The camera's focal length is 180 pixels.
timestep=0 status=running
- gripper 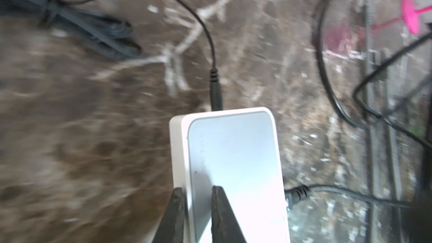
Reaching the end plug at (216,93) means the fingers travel 0.6 inches right, 1.2 inches up and 2.1 inches forward.
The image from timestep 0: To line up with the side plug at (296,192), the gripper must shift right.
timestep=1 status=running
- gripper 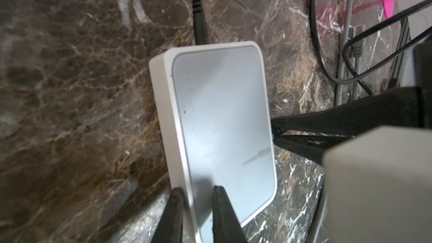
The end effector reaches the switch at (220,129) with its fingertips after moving 0.5 inches right, 1.1 inches up and 0.7 inches forward.
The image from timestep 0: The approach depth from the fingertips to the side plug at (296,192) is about 1.4 inches.
